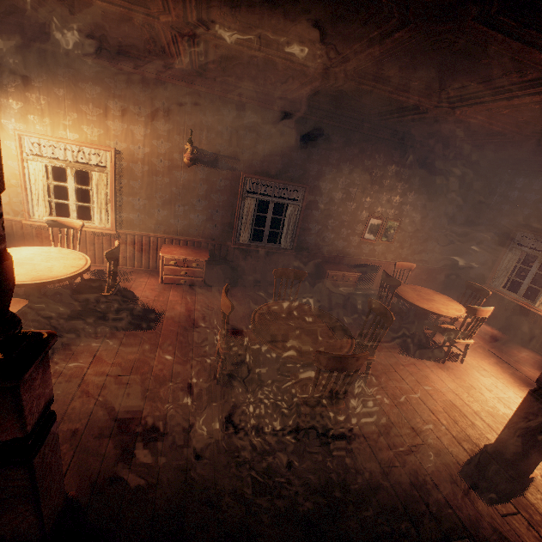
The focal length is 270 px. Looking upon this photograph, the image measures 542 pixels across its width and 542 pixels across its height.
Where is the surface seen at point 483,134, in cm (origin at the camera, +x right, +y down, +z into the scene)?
(385, -248, 498)

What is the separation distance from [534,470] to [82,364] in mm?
5346

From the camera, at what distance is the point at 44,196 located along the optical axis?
5.24 metres

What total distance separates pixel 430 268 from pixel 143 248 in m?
7.77

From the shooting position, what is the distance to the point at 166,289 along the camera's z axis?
562cm

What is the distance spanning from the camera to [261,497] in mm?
2440

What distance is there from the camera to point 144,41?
12.4ft

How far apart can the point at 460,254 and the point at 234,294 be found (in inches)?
268

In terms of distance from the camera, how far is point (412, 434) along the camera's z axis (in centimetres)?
340

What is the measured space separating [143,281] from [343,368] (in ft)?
15.2

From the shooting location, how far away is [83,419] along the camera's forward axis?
2793 mm

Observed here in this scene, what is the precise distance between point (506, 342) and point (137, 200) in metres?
8.75

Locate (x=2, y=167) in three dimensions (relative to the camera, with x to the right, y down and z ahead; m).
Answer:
(-1.08, -0.42, 1.10)

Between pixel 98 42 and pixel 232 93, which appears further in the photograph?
pixel 232 93

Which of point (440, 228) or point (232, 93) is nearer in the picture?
point (232, 93)

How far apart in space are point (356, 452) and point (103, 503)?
7.99 feet

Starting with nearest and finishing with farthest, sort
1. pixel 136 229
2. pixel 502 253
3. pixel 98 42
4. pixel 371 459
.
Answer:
1. pixel 371 459
2. pixel 98 42
3. pixel 136 229
4. pixel 502 253

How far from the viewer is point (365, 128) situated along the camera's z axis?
6.07 metres

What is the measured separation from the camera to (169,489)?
2.37 meters

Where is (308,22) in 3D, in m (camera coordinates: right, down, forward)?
(0.34, -2.22, 2.46)

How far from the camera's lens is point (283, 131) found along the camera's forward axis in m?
5.79

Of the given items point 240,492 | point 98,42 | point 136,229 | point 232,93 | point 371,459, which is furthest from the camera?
point 136,229

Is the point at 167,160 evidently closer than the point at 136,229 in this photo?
Yes
